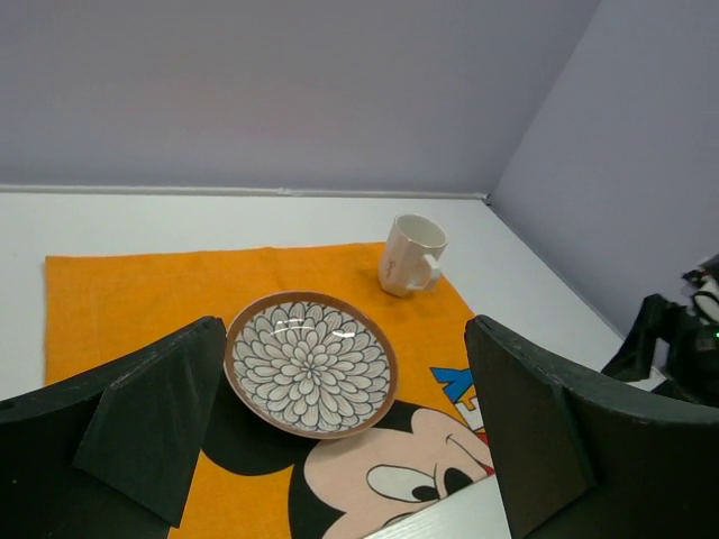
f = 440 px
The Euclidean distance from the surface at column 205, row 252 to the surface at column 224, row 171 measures 19.8 centimeters.
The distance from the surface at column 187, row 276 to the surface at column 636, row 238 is 78.8 centimeters.
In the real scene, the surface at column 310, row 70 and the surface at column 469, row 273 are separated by 43.7 centimeters, point to point.
